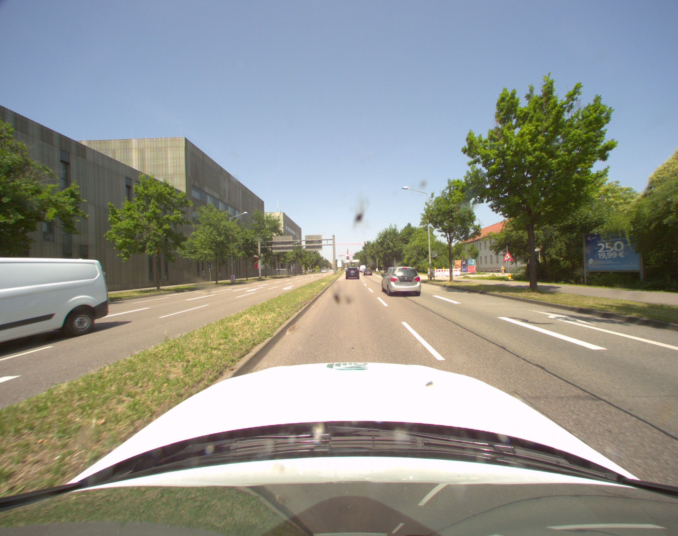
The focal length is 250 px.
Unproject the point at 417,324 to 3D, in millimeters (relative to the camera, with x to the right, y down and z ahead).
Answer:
(1958, 1508, 6743)

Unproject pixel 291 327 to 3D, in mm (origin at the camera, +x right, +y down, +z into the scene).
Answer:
(-1329, 1534, 6487)

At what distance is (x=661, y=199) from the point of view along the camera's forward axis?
37.0 feet

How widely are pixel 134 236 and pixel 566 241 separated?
3570cm

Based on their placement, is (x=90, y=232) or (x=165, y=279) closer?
(x=90, y=232)

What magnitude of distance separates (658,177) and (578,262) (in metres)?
8.01

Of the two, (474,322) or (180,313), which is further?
(180,313)

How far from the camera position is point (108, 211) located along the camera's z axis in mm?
20926

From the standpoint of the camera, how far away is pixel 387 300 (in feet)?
39.1

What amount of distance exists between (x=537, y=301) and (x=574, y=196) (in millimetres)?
4950

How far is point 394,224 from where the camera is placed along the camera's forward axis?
51569 mm

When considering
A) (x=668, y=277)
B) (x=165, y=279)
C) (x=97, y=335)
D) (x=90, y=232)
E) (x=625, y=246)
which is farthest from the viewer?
(x=165, y=279)

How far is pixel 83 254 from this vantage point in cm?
2297

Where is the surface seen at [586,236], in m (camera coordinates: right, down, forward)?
(17.54, -2.13, 18.31)

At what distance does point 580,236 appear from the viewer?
1860 cm

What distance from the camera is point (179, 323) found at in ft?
24.3

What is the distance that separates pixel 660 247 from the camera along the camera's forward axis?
13.2m

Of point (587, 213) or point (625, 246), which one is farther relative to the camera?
point (587, 213)

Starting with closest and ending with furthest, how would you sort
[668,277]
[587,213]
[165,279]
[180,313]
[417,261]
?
[180,313] < [668,277] < [587,213] < [165,279] < [417,261]

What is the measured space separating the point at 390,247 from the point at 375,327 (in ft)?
145

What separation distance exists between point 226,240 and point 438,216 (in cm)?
2480

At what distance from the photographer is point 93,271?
276 inches

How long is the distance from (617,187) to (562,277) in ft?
26.8
